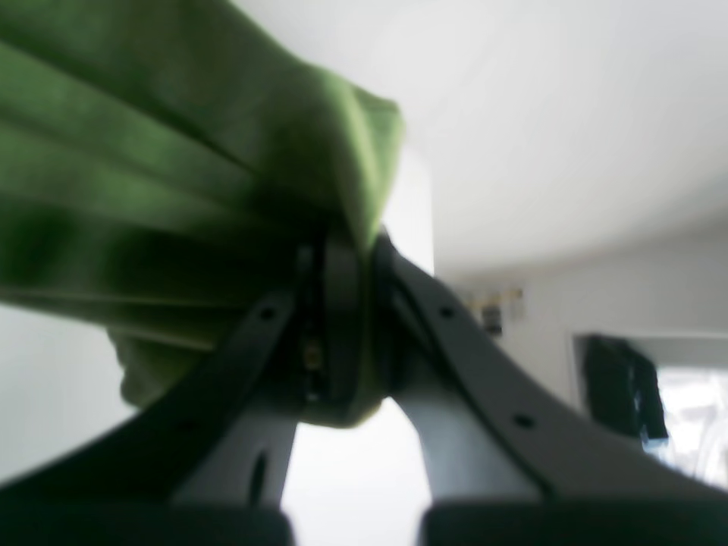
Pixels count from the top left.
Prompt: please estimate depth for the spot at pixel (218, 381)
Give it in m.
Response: About 0.067 metres from the camera.

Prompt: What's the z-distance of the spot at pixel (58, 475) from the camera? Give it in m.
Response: That's 0.049 metres.

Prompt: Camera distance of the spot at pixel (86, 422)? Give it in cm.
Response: Its depth is about 40.2 centimetres.

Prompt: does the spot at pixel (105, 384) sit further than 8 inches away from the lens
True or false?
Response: true

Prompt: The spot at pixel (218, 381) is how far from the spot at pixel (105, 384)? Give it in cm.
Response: They're about 43.7 centimetres apart.

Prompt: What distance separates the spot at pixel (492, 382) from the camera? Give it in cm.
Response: 6.6 centimetres or so.

